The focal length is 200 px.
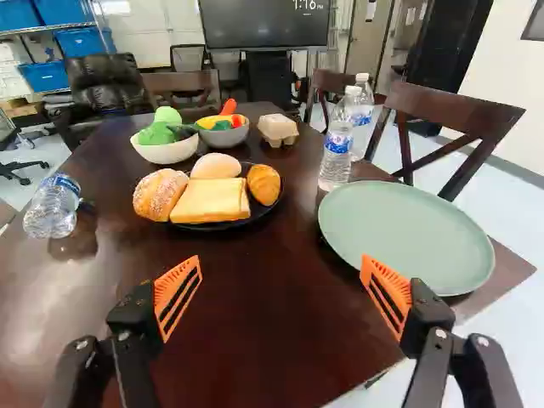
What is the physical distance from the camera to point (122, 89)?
216.7 cm

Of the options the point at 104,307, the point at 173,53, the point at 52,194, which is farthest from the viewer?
the point at 173,53

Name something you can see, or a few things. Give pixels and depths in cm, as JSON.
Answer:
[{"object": "empty plate", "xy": [404, 234], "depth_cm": 32.2}, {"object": "roll", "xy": [159, 193], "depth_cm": 32.0}, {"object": "toast", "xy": [211, 201], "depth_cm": 34.3}, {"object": "bun", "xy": [217, 166], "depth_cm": 42.9}, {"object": "bottle", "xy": [53, 206], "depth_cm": 31.3}, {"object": "croissant", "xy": [264, 184], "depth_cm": 38.5}]

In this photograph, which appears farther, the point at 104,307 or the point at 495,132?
the point at 495,132

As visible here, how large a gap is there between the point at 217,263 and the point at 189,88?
867 millimetres

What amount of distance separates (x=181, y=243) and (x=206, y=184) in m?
0.123

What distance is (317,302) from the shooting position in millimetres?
244

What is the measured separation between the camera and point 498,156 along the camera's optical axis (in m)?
2.084

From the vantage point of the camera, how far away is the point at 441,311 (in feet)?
0.357

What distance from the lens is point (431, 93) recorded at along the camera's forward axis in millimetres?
558

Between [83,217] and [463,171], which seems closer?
[83,217]

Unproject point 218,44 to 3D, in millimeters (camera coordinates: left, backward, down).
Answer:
(715, -2258, -1910)

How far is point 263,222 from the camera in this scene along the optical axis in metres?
0.359

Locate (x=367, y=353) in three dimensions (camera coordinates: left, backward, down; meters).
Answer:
(-0.087, -0.201, 0.140)

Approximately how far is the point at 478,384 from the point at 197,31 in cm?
378.6

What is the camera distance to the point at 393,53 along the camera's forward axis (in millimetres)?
4262

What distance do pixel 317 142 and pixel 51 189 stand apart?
0.620 m

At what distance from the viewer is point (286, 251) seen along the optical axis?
0.307m
